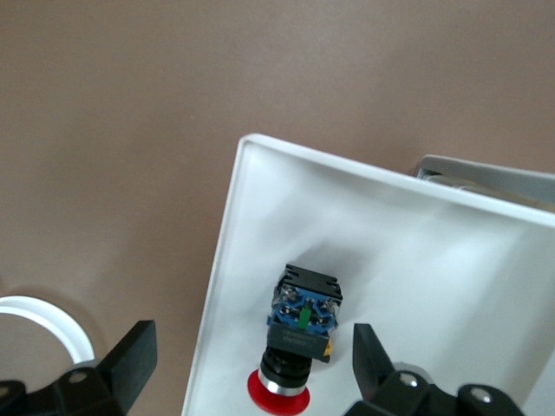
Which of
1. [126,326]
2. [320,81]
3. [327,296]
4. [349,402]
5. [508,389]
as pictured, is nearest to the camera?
[327,296]

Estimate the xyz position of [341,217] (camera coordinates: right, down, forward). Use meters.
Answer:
(0.036, 0.005, 0.197)

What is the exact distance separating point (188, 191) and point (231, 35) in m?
0.155

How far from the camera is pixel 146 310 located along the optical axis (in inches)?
15.11

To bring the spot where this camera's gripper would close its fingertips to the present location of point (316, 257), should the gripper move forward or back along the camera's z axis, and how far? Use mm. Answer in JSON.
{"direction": "forward", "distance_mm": 41}

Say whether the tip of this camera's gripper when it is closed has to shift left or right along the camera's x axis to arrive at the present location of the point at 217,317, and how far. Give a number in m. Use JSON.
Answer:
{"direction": "left", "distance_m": 0.031}

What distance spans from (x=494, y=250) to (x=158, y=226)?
30.3 cm

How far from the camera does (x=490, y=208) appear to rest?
15.1 centimetres

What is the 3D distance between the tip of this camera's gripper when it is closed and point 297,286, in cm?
3.1

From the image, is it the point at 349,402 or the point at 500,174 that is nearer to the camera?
the point at 500,174

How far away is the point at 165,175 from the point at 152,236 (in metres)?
0.069

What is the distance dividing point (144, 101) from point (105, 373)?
27.7 cm

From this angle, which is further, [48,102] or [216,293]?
[48,102]

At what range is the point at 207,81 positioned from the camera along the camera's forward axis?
31.8 centimetres

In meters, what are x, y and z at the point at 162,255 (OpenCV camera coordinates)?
(-0.128, 0.050, 0.365)

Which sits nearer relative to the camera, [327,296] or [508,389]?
[327,296]

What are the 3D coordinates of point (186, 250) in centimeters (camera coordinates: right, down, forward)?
(-10.1, 4.5, 36.2)

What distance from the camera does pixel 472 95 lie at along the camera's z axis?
307 millimetres

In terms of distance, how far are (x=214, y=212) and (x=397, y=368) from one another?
237 millimetres

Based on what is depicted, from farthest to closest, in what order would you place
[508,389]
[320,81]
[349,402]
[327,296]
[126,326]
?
1. [126,326]
2. [320,81]
3. [349,402]
4. [508,389]
5. [327,296]

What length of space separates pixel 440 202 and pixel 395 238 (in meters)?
0.032

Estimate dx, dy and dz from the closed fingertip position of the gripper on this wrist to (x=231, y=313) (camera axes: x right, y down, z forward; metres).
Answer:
(-0.022, 0.010, 0.061)

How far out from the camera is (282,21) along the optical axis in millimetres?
301

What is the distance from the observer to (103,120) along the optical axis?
0.333m

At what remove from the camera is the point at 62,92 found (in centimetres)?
32.8

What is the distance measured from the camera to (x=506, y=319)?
0.200 metres

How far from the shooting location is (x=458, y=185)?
0.248 meters
